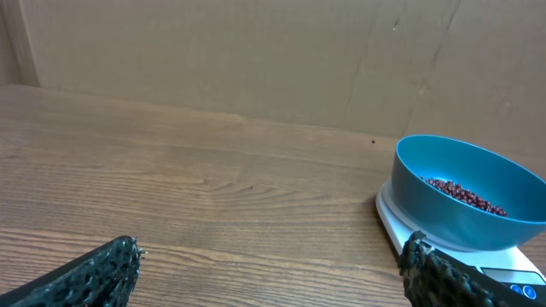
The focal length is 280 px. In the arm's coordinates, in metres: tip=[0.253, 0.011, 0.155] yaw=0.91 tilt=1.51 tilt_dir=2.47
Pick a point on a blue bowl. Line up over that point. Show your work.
Blue bowl: pixel (432, 157)
Where the gripper would land: below the picture
Error right in the picture ≈ 0.243 m
Error up in the picture ≈ 0.275 m
Picture right, in the arm's axes = (cos(yaw), sin(yaw)) = (cos(0.91), sin(0.91)) = (0.614, 0.790)
Picture up, in the arm's axes = (-sin(yaw), cos(yaw)) = (-0.790, 0.614)
Move = error right × picture right + error up × picture up = 0.243 × (0.614, 0.790) + 0.275 × (-0.790, 0.614) = (-0.068, 0.361) m
Target = tip + move = (0.253, 0.011) + (-0.068, 0.361) = (0.185, 0.372) m
Distance to move = √((-0.068)² + 0.361²) = 0.367 m
Lined up to begin with (within 0.02 m)? 0.367 ≥ 0.02, so no
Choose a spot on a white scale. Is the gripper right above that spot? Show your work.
White scale: pixel (505, 264)
Where the gripper would land: below the picture
Error right in the picture ≈ 0.283 m
Error up in the picture ≈ 0.139 m
Picture right, in the arm's axes = (cos(yaw), sin(yaw)) = (cos(0.91), sin(0.91)) = (0.614, 0.790)
Picture up, in the arm's axes = (-sin(yaw), cos(yaw)) = (-0.790, 0.614)
Move = error right × picture right + error up × picture up = 0.283 × (0.614, 0.790) + 0.139 × (-0.790, 0.614) = (0.064, 0.309) m
Target = tip + move = (0.253, 0.011) + (0.064, 0.309) = (0.317, 0.320) m
Distance to move = √(0.064² + 0.309²) = 0.316 m
Lined up (within 0.02 m)? 0.316 ≥ 0.02, so no
